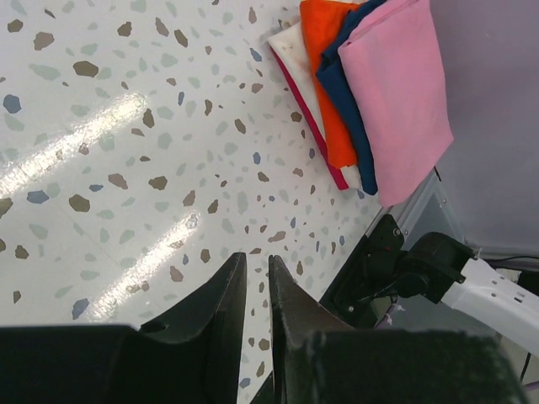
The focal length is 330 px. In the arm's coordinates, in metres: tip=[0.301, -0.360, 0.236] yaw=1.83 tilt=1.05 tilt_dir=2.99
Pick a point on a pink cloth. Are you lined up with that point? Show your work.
Pink cloth: at (390, 55)
Where the gripper would land if it went straight down: (134, 241)
Gap right in the picture ~ 0.274 m
Gap up in the picture ~ 0.237 m
Picture right, in the arm's axes = (cos(yaw), sin(yaw)) = (cos(1.83), sin(1.83)) = (-0.256, 0.967)
Picture up, in the arm's axes = (-sin(yaw), cos(yaw)) = (-0.967, -0.256)
Move = gap right * picture right + gap up * picture up = 0.274 * (-0.256, 0.967) + 0.237 * (-0.967, -0.256) = (-0.299, 0.204) m
Goal = tip + move = (0.301, -0.360) + (-0.299, 0.204) = (0.002, -0.156) m
Length of the move = sqrt((-0.299)**2 + 0.204**2) = 0.362 m
Lined up (within 0.02 m)? 0.362 >= 0.02, so no
